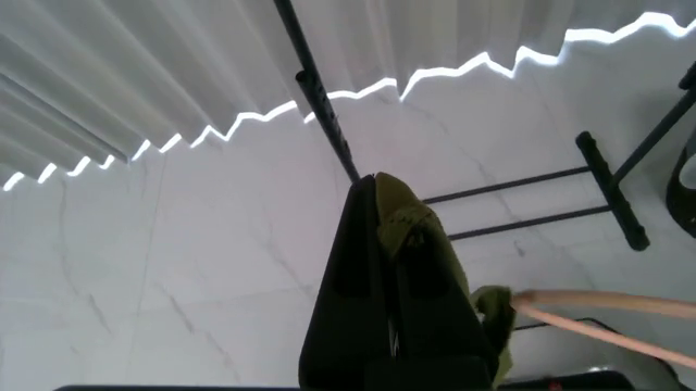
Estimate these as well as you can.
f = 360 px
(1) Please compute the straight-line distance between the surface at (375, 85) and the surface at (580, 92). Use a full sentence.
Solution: The estimated distance from the surface at (580, 92) to the surface at (375, 85) is 0.76 metres.
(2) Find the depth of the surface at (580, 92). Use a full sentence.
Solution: The distance from the camera to the surface at (580, 92) comes out to 1.27 metres.
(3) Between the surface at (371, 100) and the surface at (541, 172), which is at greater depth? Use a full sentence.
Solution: Between the surface at (541, 172) and the surface at (371, 100), the one that lies farther from the camera is the surface at (371, 100).
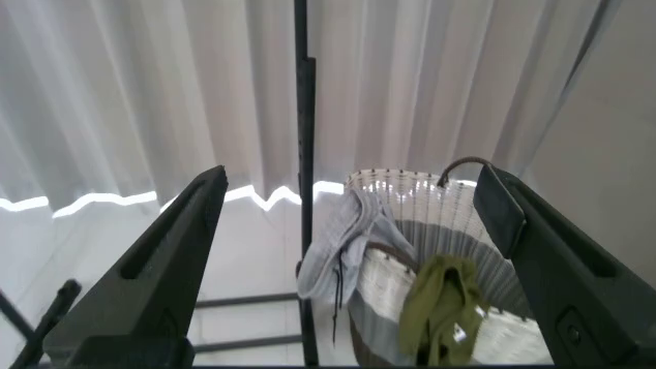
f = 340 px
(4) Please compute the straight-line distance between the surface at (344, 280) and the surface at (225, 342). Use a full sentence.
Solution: The estimated distance from the surface at (225, 342) to the surface at (344, 280) is 0.49 metres.
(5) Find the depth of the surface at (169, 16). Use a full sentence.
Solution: The distance from the camera to the surface at (169, 16) comes out to 1.04 metres.
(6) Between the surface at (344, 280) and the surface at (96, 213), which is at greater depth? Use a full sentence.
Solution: Between the surface at (96, 213) and the surface at (344, 280), the one that lies farther from the camera is the surface at (96, 213).
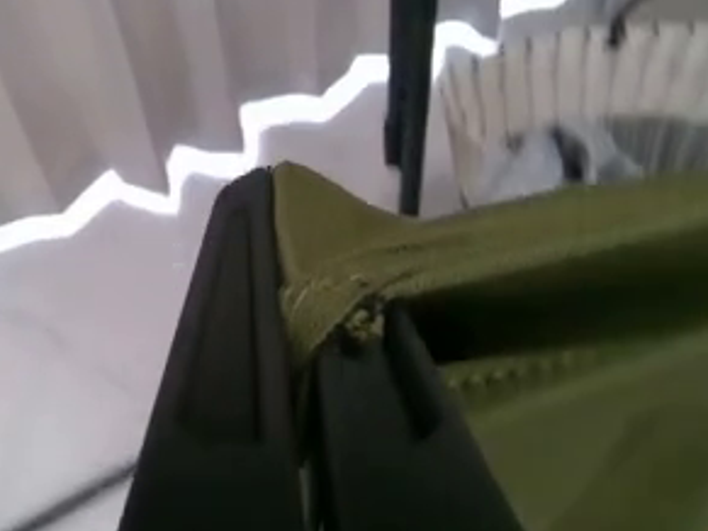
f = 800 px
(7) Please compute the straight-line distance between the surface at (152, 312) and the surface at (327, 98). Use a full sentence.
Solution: The estimated distance from the surface at (327, 98) to the surface at (152, 312) is 0.61 metres.
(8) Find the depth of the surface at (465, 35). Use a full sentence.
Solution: The distance from the camera to the surface at (465, 35) comes out to 1.78 metres.
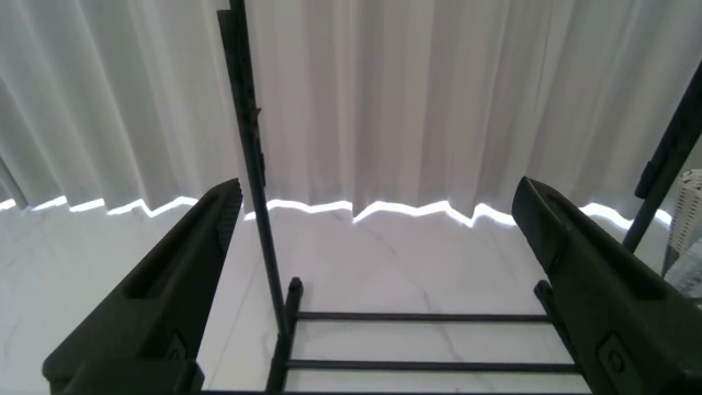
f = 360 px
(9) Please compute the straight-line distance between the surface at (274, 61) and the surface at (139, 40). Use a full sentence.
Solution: The estimated distance from the surface at (139, 40) to the surface at (274, 61) is 0.44 metres.
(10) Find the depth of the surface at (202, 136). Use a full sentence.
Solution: The distance from the camera to the surface at (202, 136) comes out to 1.29 metres.
